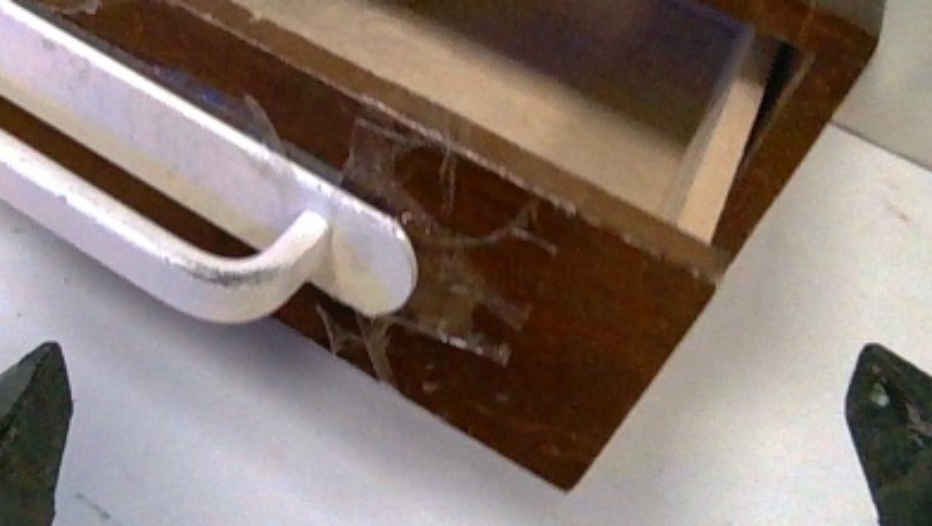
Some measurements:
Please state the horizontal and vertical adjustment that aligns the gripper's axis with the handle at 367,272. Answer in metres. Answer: Left: 0.008m; down: 0.057m.
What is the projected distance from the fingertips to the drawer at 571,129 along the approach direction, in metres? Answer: 0.205m.
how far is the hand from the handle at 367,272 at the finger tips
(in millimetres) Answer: 108mm.
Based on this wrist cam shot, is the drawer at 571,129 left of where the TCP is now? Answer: No.
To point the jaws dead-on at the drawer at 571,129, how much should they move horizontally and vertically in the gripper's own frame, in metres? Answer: Right: 0.061m; down: 0.083m.
